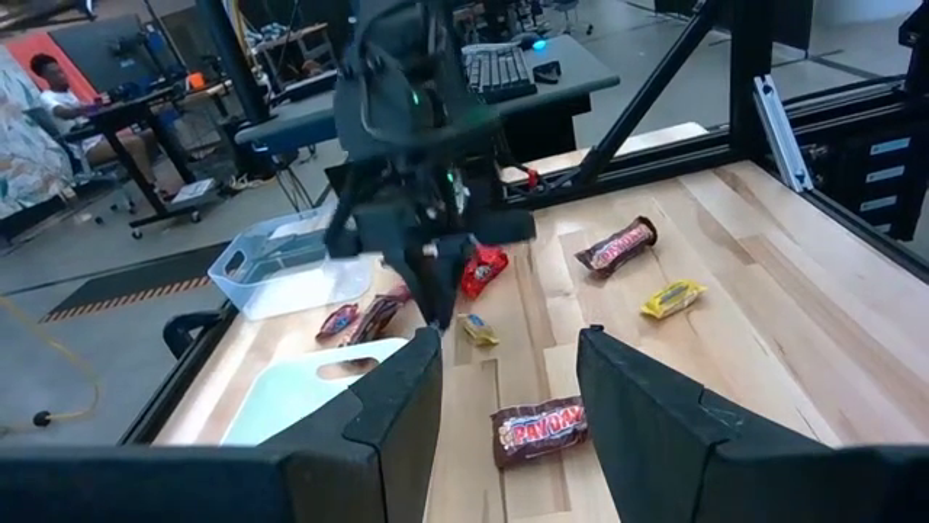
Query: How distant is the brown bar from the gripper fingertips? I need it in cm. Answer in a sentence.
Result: Distance is 25.0 centimetres.
